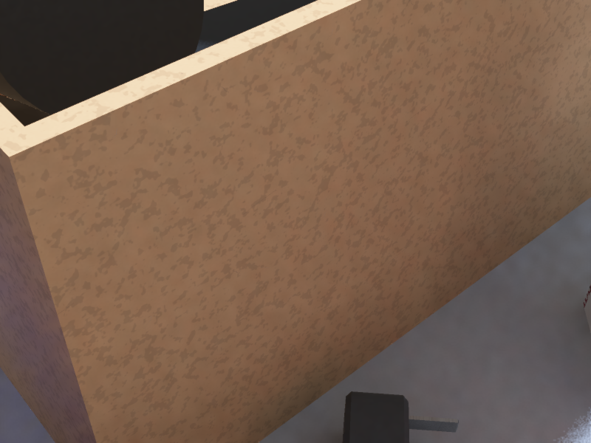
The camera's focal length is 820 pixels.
Query: What's the range from the camera to pixel <89, 3> (cm)? Just the number.
Result: 25.5
Query: How far off is pixel <291, 331> from whoever took this picture (cm)? Just the number.
Result: 28.0
Query: From where this photo was taken, how far away is pixel <432, 245> (cm)? Just the number.
Result: 31.8
Query: the depth at pixel <258, 60> (cm)? Just the number.
Result: 19.7
Query: depth from camera for pixel <66, 159>
I need it in cm. Just the number.
Result: 17.5
